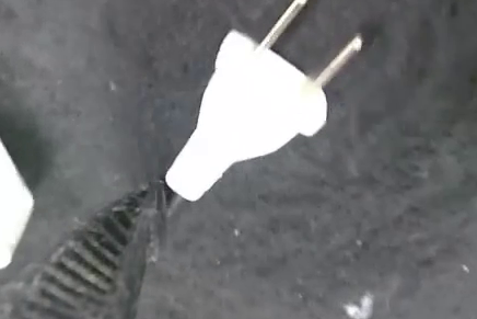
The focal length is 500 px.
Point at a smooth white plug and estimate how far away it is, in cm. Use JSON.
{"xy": [258, 110], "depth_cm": 10.7}
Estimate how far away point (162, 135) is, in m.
0.11
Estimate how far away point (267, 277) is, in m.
0.14
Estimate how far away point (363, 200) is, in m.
0.12
